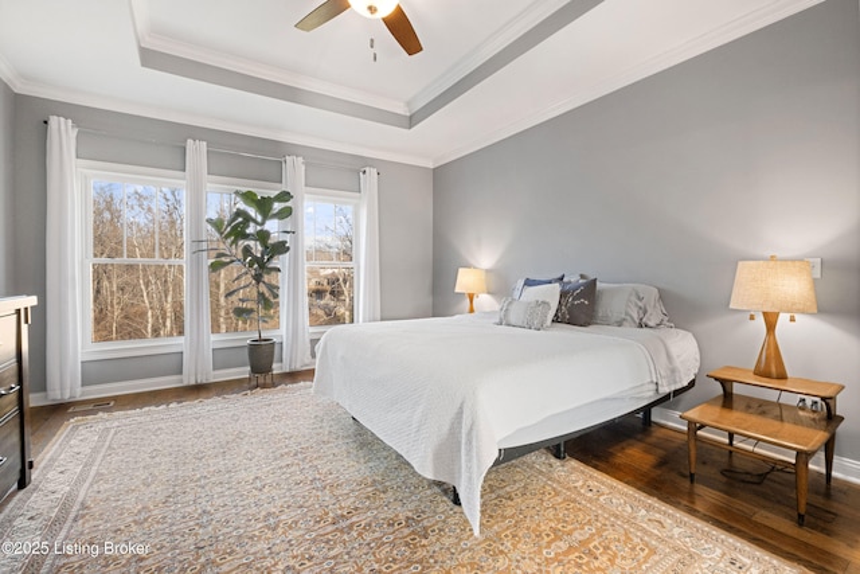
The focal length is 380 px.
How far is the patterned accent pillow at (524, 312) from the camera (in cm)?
275.6
